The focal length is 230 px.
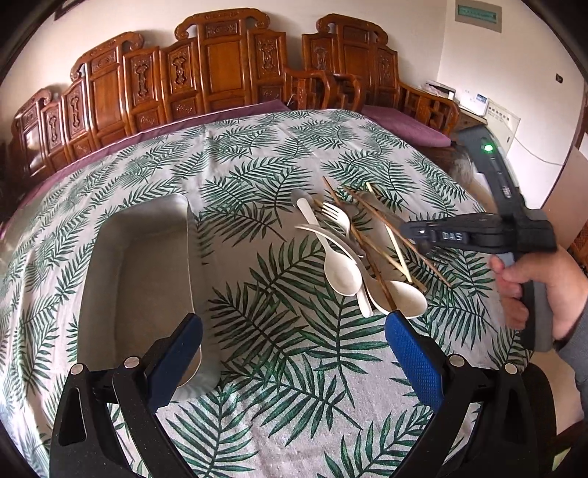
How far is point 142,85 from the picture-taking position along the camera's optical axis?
768 mm

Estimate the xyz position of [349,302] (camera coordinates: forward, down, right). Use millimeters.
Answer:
(214, 52, 55)

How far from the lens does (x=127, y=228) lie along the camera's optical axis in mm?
230

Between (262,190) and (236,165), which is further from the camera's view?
(236,165)

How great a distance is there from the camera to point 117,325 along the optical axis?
177 millimetres

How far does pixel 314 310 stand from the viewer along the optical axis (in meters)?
0.208

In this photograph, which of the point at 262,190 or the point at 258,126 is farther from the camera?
the point at 258,126

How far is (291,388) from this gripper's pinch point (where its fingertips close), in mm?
83

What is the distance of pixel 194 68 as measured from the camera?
825 millimetres

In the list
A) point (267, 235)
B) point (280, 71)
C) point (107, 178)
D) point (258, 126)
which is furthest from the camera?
point (280, 71)

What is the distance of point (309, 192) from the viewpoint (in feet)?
1.080

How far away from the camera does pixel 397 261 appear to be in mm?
249

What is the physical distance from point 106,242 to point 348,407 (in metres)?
0.303

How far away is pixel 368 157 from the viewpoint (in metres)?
0.419

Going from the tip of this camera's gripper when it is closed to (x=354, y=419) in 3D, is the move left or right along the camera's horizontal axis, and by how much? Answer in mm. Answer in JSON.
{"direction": "right", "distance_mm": 49}

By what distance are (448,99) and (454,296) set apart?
128.5 centimetres

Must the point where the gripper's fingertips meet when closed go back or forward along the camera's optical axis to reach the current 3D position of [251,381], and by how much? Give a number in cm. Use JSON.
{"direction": "forward", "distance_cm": 3.2}

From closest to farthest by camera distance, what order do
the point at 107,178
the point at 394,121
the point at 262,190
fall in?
the point at 262,190 < the point at 107,178 < the point at 394,121

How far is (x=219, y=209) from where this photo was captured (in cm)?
29.8

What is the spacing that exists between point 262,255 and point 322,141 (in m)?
0.343

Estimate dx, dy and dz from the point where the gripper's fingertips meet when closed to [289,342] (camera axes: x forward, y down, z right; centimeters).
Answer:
(5.6, 4.6, -0.4)

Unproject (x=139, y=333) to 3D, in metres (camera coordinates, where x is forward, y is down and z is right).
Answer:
(0.177, 0.083, -0.155)

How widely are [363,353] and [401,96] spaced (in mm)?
1675

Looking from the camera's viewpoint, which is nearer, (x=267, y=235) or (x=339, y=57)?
(x=267, y=235)

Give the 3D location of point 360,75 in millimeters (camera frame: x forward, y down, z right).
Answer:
(1086, -1119, 427)

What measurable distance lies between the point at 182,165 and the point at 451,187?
21.84 inches

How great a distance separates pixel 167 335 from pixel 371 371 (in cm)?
19.0
